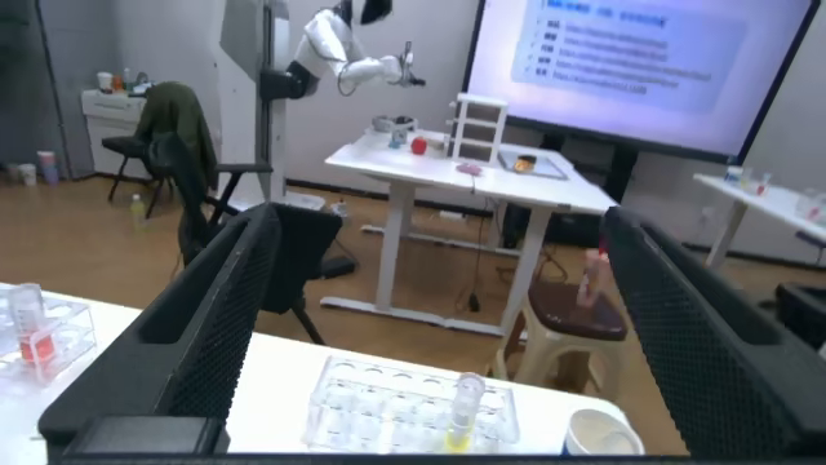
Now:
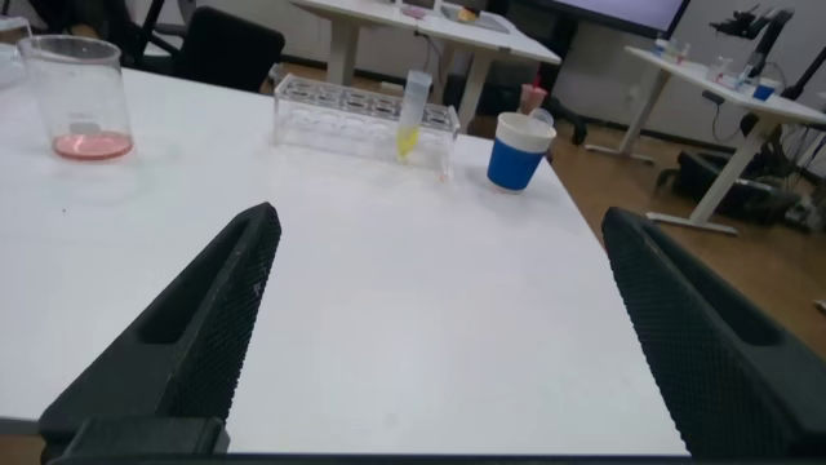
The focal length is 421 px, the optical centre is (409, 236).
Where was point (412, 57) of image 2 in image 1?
hidden
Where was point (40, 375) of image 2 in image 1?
out of view
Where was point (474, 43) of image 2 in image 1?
[532, 201]
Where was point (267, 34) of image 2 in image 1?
[327, 219]
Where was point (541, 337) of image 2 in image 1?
out of view
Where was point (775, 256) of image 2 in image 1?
out of view
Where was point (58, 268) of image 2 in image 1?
out of view
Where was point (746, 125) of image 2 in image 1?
out of view
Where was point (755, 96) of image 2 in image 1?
out of view
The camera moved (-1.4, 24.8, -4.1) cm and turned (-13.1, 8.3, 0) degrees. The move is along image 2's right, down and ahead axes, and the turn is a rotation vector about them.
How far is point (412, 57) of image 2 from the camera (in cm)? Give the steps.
Match in image 1: hidden, so can't triangulate
Depth ≈ 333.3 cm
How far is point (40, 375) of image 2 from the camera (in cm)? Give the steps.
Match in image 1: out of view, so can't triangulate
Depth ≈ 25.6 cm
